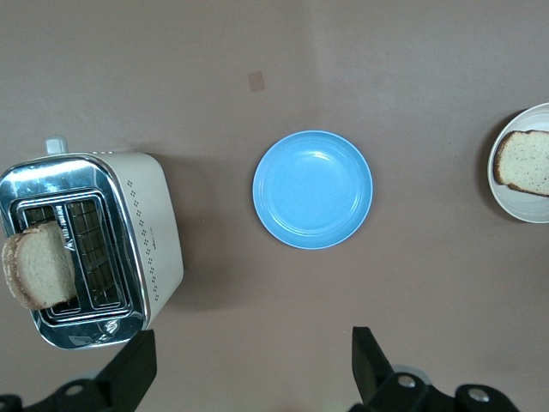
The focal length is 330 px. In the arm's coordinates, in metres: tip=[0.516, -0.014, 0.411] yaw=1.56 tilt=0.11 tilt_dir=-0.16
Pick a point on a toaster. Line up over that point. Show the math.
Toaster: at (107, 199)
Spot straight below the gripper: (274, 199)
Error right in the image ≈ -0.194 m
Error up in the image ≈ 0.032 m
Image right, in the arm's axes = (cos(yaw), sin(yaw)) = (cos(1.56), sin(1.56)) = (0.011, 1.000)
Image up, in the arm's axes = (-sin(yaw), cos(yaw)) = (-1.000, 0.011)
Move = error right × image right + error up × image up = -0.194 × (0.011, 1.000) + 0.032 × (-1.000, 0.011) = (-0.034, -0.194) m
Goal = tip + move = (0.516, -0.014) + (-0.034, -0.194) = (0.482, -0.208) m
Distance to move = √((-0.034)² + (-0.194)²) = 0.197 m
Already lined up (within 0.02 m)? 0.197 ≥ 0.02, so no
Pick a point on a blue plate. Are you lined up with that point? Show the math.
Blue plate: at (313, 184)
Spot straight below the gripper: (274, 199)
Error right in the image ≈ 0.067 m
Error up in the image ≈ 0.024 m
Image right, in the arm's axes = (cos(yaw), sin(yaw)) = (cos(1.56), sin(1.56)) = (0.011, 1.000)
Image up, in the arm's axes = (-sin(yaw), cos(yaw)) = (-1.000, 0.011)
Move = error right × image right + error up × image up = 0.067 × (0.011, 1.000) + 0.024 × (-1.000, 0.011) = (-0.023, 0.067) m
Goal = tip + move = (0.516, -0.014) + (-0.023, 0.067) = (0.493, 0.053) m
Distance to move = √((-0.023)² + 0.067²) = 0.071 m
Lined up (within 0.02 m)? 0.071 ≥ 0.02, so no
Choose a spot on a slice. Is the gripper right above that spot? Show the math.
Slice: at (39, 268)
Spot straight below the gripper: (274, 199)
Error right in the image ≈ -0.273 m
Error up in the image ≈ -0.044 m
Image right, in the arm's axes = (cos(yaw), sin(yaw)) = (cos(1.56), sin(1.56)) = (0.011, 1.000)
Image up, in the arm's axes = (-sin(yaw), cos(yaw)) = (-1.000, 0.011)
Move = error right × image right + error up × image up = -0.273 × (0.011, 1.000) + (-0.044) × (-1.000, 0.011) = (0.041, -0.273) m
Goal = tip + move = (0.516, -0.014) + (0.041, -0.273) = (0.557, -0.287) m
Distance to move = √(0.041² + (-0.273)²) = 0.276 m
Lined up (within 0.02 m)? 0.276 ≥ 0.02, so no
